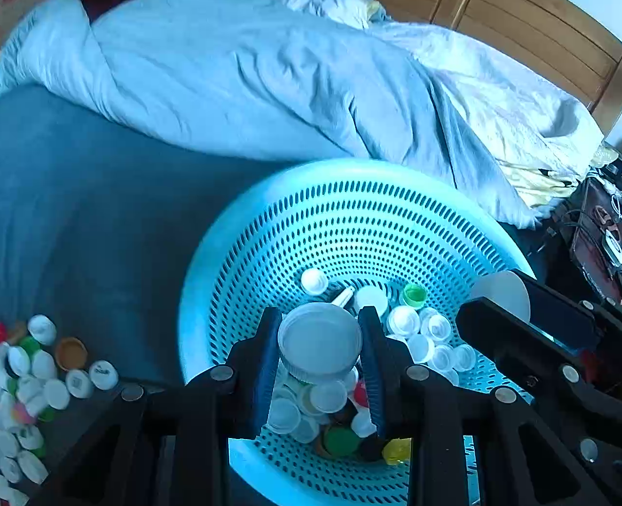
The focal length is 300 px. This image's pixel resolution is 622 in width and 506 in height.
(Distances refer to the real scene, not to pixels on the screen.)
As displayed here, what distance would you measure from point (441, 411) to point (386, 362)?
0.026m

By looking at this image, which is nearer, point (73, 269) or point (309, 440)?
point (309, 440)

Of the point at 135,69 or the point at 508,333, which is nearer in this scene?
the point at 508,333

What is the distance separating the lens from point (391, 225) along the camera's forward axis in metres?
0.370

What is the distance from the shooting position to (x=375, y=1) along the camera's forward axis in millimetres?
740

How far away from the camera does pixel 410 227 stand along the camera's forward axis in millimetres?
365

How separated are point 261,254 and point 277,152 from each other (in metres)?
0.233

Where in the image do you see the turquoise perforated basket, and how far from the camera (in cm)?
[354, 223], 36.5 cm

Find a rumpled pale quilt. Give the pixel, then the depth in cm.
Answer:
[267, 81], 47.0 cm

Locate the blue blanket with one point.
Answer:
(47, 214)

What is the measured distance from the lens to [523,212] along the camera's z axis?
42.6cm

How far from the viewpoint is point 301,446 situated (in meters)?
0.243

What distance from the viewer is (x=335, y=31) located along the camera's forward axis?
545 mm

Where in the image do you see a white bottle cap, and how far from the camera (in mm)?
[320, 343], 106 mm

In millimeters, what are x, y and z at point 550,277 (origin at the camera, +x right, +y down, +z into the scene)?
(456, 51, 438)

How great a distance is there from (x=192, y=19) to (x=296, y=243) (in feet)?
2.730

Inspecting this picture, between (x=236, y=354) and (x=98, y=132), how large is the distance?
60.8 cm

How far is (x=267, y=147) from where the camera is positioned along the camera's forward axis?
1.535ft

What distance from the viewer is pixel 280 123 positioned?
0.473m

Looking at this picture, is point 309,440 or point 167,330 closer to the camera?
point 309,440

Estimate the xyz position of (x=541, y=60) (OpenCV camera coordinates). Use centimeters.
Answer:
(80.2, -66.1, 64.1)
